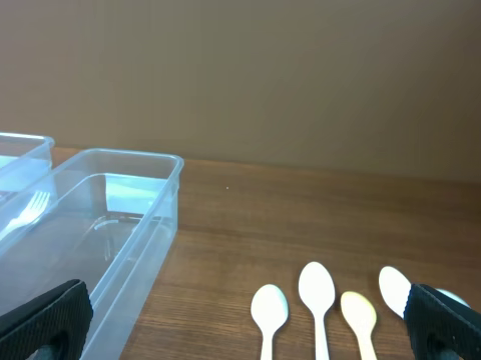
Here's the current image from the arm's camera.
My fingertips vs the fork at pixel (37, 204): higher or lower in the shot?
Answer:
lower
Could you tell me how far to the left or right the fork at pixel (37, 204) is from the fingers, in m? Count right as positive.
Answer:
-0.22
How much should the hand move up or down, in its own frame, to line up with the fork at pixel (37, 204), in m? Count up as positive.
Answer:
-0.09
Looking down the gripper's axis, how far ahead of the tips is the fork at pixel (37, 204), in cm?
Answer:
22
